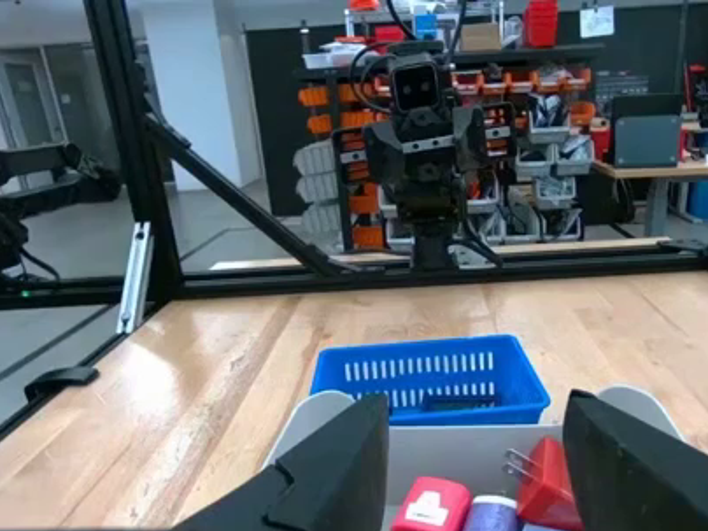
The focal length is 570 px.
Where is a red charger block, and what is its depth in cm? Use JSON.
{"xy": [438, 500], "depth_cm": 30.0}
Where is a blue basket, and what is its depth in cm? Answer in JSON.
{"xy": [454, 382], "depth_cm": 43.8}
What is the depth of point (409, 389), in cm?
43.7
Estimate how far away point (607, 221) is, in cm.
366.5
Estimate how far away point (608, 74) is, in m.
4.059
